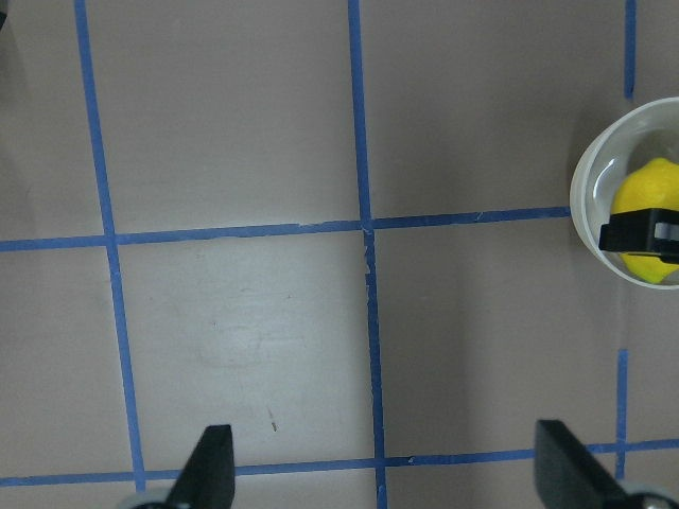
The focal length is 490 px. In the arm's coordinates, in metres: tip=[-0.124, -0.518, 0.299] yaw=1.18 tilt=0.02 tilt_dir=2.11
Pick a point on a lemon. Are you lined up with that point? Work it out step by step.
Lemon: at (649, 188)
Spot straight below the gripper: (354, 285)
Error right in the image ≈ 0.235 m
Error up in the image ≈ 0.085 m
Image right, in the arm's axes = (cos(yaw), sin(yaw)) = (cos(1.18), sin(1.18)) = (0.381, 0.925)
Image up, in the arm's axes = (-sin(yaw), cos(yaw)) = (-0.925, 0.381)
Move = error right · image right + error up · image up = 0.235 · (0.381, 0.925) + 0.085 · (-0.925, 0.381) = (0.011, 0.250) m
New position = tip + move = (-0.124, -0.518) + (0.011, 0.250) = (-0.113, -0.268) m
Distance to move = √(0.011² + 0.250²) = 0.250 m
Lined up (within 0.02 m)? 0.250 ≥ 0.02, so no
